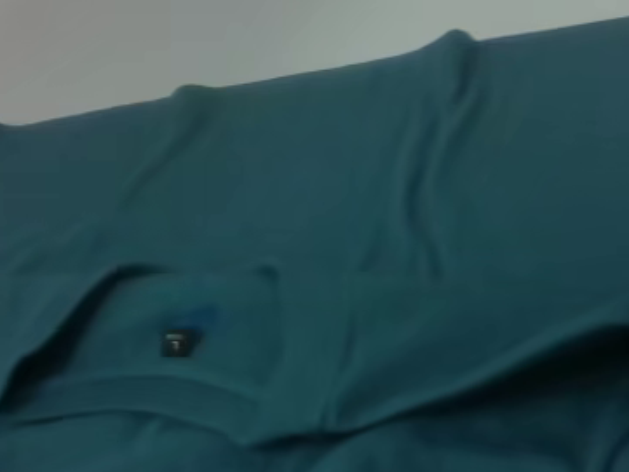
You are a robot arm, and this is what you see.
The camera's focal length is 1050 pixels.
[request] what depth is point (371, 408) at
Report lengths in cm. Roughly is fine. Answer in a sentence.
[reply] From the viewpoint of this photo, point (371, 408) is 40 cm away.
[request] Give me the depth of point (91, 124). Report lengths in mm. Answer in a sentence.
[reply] In this image, the depth of point (91, 124) is roughly 718 mm.
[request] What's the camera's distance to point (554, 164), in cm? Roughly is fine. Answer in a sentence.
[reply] Point (554, 164) has a depth from the camera of 48 cm.
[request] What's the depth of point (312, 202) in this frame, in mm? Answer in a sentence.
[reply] The camera is separated from point (312, 202) by 536 mm.
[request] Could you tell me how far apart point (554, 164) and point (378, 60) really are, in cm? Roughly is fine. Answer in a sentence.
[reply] A string stretched from point (554, 164) to point (378, 60) would measure 18 cm.
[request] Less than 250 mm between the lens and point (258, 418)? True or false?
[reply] False
